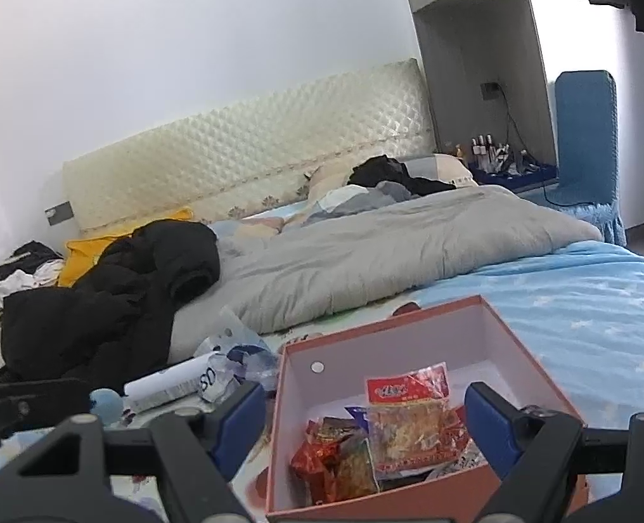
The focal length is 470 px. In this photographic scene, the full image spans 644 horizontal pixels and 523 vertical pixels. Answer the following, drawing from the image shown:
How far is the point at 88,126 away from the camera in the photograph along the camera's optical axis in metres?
2.098

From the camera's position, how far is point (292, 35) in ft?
6.829

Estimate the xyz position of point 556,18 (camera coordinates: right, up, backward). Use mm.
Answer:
(985, 1074, -1658)

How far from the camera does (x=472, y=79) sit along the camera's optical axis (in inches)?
84.02

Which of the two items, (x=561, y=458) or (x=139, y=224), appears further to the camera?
(x=139, y=224)

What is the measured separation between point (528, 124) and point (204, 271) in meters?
1.699

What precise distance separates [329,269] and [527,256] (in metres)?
0.448

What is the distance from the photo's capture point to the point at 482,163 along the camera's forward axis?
2.198 metres

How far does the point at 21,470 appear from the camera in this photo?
0.212 ft

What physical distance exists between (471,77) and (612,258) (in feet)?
5.144

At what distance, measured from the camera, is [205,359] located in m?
0.843

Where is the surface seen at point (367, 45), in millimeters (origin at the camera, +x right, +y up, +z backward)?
(203, 1057, -2121)

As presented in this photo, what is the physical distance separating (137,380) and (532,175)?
177.8cm

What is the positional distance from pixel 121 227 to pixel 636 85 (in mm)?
2605

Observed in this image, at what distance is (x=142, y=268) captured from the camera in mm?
1139

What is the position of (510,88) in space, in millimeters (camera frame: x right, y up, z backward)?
(897, 852, -2046)

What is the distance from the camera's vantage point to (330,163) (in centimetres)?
213.3

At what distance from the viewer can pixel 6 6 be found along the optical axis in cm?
184.2

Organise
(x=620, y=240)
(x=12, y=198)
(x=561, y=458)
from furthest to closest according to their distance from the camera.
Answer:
1. (x=12, y=198)
2. (x=620, y=240)
3. (x=561, y=458)

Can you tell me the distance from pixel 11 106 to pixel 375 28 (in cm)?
194.2

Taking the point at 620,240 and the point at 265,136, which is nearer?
the point at 620,240

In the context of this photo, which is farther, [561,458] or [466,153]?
[466,153]

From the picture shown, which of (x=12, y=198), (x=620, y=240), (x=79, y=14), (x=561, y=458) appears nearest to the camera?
(x=561, y=458)
